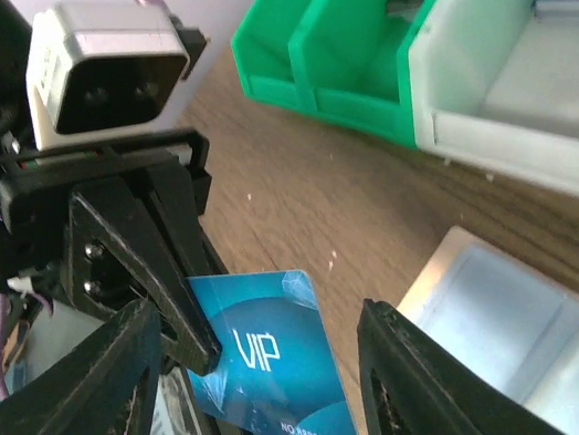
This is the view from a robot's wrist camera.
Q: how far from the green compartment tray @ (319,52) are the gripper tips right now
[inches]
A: Around 11.9 inches to the green compartment tray.
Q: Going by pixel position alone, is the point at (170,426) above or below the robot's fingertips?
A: The point at (170,426) appears below the robot's fingertips in the image.
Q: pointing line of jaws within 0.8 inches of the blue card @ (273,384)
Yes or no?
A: no
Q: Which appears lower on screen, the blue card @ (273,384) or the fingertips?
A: The blue card @ (273,384) is lower in the photo.
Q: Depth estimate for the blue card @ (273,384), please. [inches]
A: The blue card @ (273,384) sits about 5.3 inches away.
